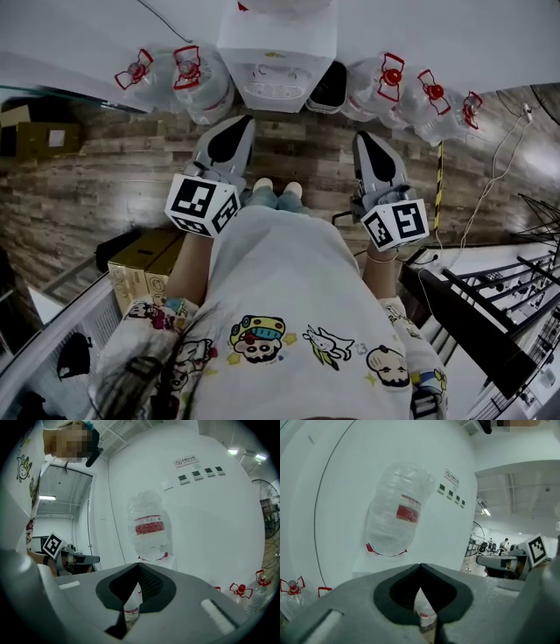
[INFO] pixel <419, 528> or pixel <419, 480> in front: pixel <419, 480>
[INFO] pixel <454, 478> or pixel <409, 526> in front: pixel <409, 526>
[INFO] the bottle at <397, 515> or pixel <437, 457> in front: the bottle at <397, 515>
[INFO] pixel <467, 542> or pixel <432, 481> in front: pixel <432, 481>
[INFO] Euclidean the bottle at <397, 515>–pixel <419, 480>: 18.2 centimeters
[INFO] line length pixel <419, 528> to pixel <437, 457>: 73.8 centimeters
[INFO] 3D distance between pixel <432, 481> and pixel <409, 526>: 24.0 centimeters
